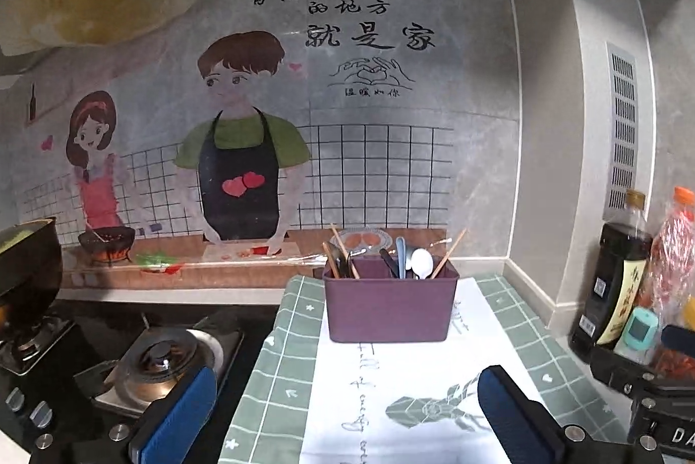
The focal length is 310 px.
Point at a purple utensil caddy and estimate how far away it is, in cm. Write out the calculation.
Position in the image: (376, 307)
Opposite edges: (326, 299), (453, 299)
Size in the image = 453 − 326 = 127 px
True size ≈ 18.1 cm
Distance = focal length × true size ÷ size in the image = 310 × 18.1 ÷ 127 = 44.2 cm
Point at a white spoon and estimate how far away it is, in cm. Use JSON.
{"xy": [421, 259], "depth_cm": 46.1}
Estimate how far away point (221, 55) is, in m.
0.438
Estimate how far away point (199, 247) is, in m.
0.604
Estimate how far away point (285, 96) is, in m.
0.480
